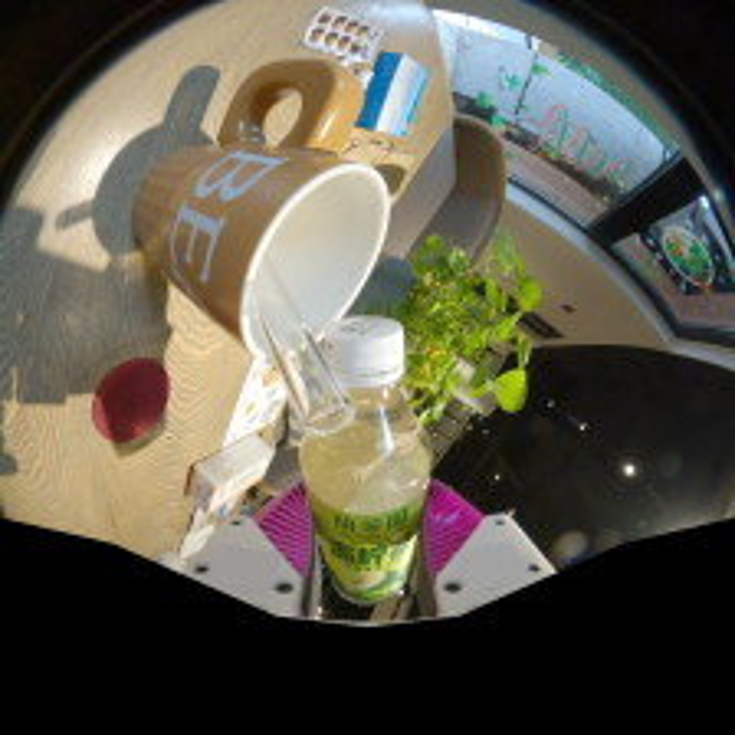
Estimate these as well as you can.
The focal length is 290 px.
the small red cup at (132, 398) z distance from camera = 17.7 cm
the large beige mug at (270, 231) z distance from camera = 6.8 cm
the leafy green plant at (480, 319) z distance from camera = 31.6 cm
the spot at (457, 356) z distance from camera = 33.9 cm
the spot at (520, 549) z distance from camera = 7.0 cm
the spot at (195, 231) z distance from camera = 7.6 cm
